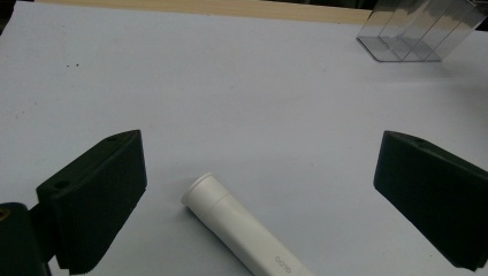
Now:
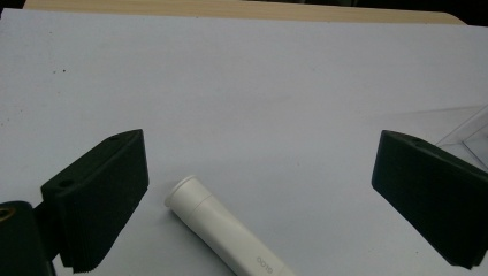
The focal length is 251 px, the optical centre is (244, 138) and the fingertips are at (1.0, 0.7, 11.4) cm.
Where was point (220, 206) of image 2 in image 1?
[238, 204]
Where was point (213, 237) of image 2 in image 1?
[231, 235]
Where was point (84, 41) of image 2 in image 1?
[97, 36]
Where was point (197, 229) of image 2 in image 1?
[214, 227]
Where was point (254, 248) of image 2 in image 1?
[272, 247]
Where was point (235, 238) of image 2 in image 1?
[253, 237]
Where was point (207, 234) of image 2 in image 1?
[225, 232]
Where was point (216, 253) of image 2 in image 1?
[233, 252]
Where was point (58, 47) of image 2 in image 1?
[71, 41]
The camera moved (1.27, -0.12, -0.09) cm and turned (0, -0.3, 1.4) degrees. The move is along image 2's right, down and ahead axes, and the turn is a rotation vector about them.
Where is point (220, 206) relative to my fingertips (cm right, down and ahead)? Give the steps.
Match in image 1: (238, 204)
Lens distortion: small
With the camera's turn undone = (238, 204) rotated by (0, 0.3, -1.4) degrees = (241, 204)
Disparity in x = 241 - 220 = 21 px
Pixels from centre = 241 - 244 = -3 px
Depth = (focal length · move right - pixels from centre · move ahead) / disparity = (251 · 1.27 - (-3) · (-0.09)) / 21 = (318.77 - 0.27) / 21 = 318.5 / 21 = 15.2 cm
Right of the camera = (x - centre x) · depth / focal length = (220 - 244) · 15.2 / 251 = -1.5 cm
Down from the camera = (y - centre y) · depth / focal length = (206 - 138) · 15.2 / 251 = 4.1 cm
From the fingertips = (right, down, depth) - fingertips = (-1.5, 4.1, 15.2) - (1.0, 0.7, 11.4) = (-2.5, 3.4, 3.8) cm
Between the fingers? no
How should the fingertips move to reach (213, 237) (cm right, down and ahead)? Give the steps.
Match in image 1: (231, 235)
Lens distortion: small
With the camera's turn undone = (231, 235) rotated by (0, 0.3, -1.4) degrees = (235, 235)
Disparity in x = 235 - 213 = 22 px
Pixels from centre = 235 - 244 = -9 px
Depth = (focal length · move right - pixels from centre · move ahead) / disparity = (251 · 1.27 - (-9) · (-0.09)) / 22 = (318.77 - 0.81) / 22 = 317.96 / 22 = 14.5 cm
Right of the camera = (x - centre x) · depth / focal length = (213 - 244) · 14.5 / 251 = -1.8 cm
Down from the camera = (y - centre y) · depth / focal length = (237 - 138) · 14.5 / 251 = 5.7 cm
From the fingertips = (right, down, depth) - fingertips = (-1.8, 5.7, 14.5) - (1.0, 0.7, 11.4) = (-2.8, 5.0, 3.1) cm
Between the fingers? no
